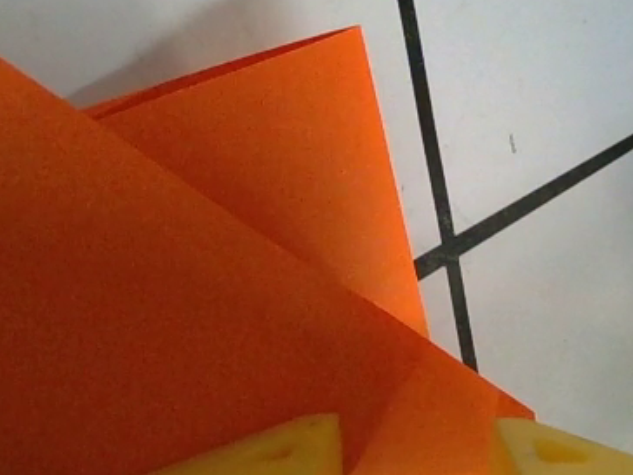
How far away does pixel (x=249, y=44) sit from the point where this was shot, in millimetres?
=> About 92 mm
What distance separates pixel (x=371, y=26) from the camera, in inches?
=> About 4 in
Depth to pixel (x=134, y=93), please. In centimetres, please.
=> About 8 cm
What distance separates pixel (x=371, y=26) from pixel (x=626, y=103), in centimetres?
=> About 9 cm
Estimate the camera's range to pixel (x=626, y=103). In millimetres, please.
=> About 168 mm
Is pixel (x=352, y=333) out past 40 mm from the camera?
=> Yes
